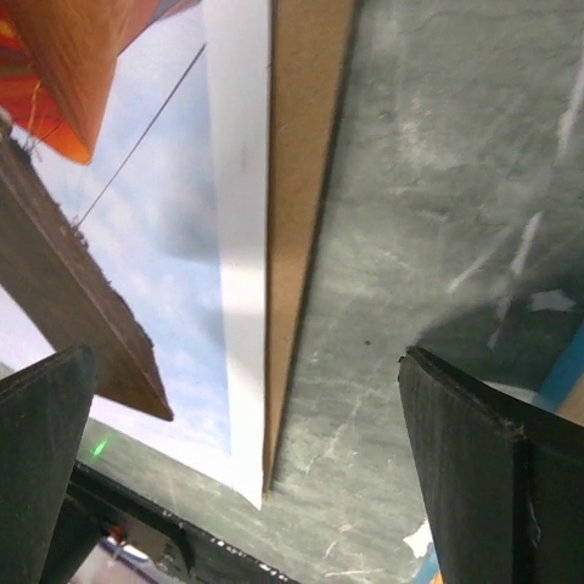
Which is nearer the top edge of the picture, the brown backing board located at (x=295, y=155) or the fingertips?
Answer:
the brown backing board located at (x=295, y=155)
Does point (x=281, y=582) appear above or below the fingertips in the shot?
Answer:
below
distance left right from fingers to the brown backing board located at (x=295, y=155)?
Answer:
0.5 inches to the right
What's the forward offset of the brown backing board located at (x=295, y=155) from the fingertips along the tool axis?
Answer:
1.0 inches
